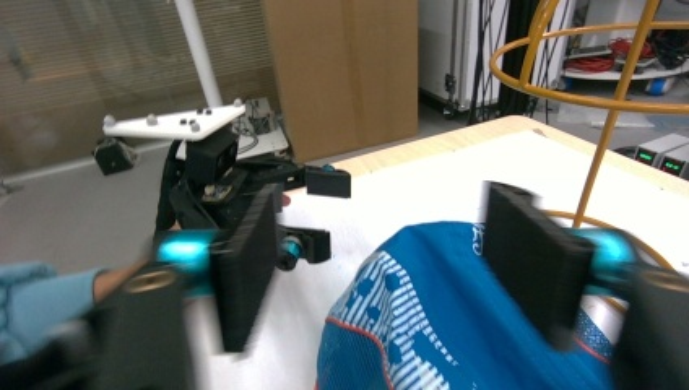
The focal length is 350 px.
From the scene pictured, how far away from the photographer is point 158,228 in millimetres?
265

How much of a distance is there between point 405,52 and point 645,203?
157.8 cm

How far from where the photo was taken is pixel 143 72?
7.066 feet

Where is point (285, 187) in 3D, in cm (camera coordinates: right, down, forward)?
(-5.0, -0.6, 29.9)

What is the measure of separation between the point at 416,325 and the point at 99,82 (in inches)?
100.67

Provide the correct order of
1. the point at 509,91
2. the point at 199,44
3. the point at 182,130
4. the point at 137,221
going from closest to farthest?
the point at 182,130, the point at 509,91, the point at 137,221, the point at 199,44

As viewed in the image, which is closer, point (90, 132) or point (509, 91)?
point (509, 91)

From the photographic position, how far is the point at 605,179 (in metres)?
0.41

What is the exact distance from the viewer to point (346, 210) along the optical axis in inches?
16.27

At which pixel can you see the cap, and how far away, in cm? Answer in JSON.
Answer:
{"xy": [423, 324], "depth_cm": 17.8}

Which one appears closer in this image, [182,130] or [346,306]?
[346,306]

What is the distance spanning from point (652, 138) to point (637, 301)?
2.26 meters

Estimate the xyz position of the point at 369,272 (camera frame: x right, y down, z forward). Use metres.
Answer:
(0.014, 0.044, 0.198)

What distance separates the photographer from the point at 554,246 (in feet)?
0.23

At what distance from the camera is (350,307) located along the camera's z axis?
0.20 meters

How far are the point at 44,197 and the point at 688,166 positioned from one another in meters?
3.12

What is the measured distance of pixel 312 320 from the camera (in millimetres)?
286

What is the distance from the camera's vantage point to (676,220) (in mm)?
336
